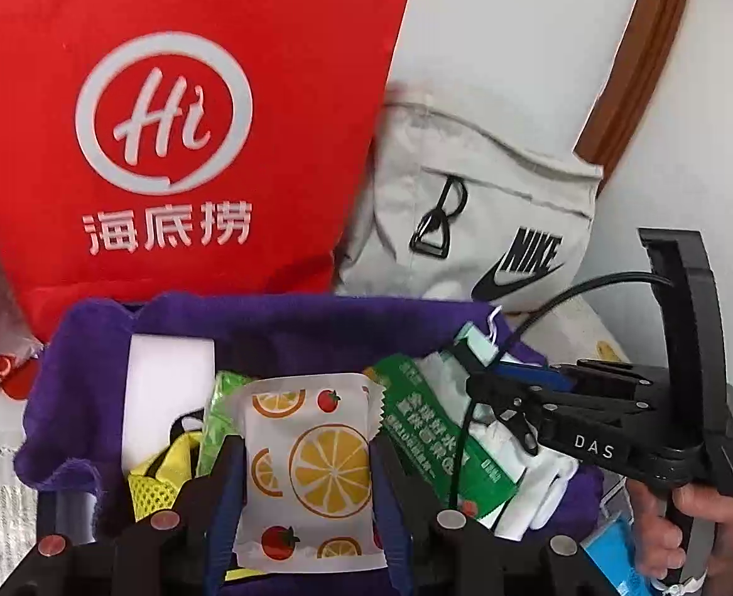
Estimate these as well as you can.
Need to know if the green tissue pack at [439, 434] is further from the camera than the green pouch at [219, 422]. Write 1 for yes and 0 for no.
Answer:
1
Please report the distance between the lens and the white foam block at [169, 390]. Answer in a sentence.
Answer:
Seen from the camera, the white foam block at [169, 390] lies at a depth of 17.1 cm.
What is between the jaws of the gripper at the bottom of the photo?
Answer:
A white packet printed with orange slices and tomatoes is between the jaws.
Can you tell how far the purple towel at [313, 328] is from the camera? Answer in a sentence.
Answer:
The camera is separated from the purple towel at [313, 328] by 26.8 cm.
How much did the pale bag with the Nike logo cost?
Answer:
I can't tell its price from the photo.
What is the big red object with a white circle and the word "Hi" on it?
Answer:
It looks like a large red bag with Chinese lettering below the logo.
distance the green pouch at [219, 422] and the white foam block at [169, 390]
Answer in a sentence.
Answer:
The green pouch at [219, 422] and the white foam block at [169, 390] sit about 4.4 cm from each other.
